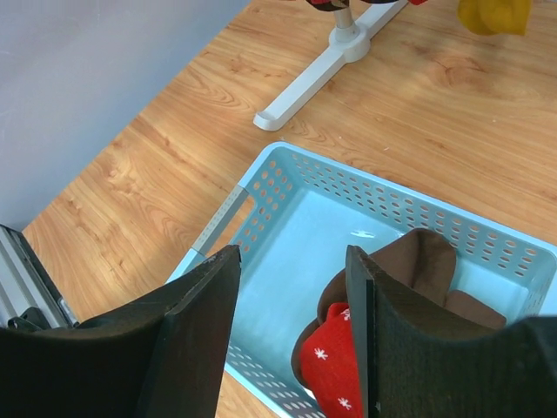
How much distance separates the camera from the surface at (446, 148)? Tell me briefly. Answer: 418 mm or so.
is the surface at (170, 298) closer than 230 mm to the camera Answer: yes
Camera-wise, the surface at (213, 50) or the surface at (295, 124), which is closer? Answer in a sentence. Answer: The surface at (295, 124) is in front.
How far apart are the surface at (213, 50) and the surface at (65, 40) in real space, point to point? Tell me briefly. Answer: About 228 mm.
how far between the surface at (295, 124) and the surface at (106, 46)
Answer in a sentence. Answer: It comes to 354 mm.
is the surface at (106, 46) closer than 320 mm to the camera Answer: no
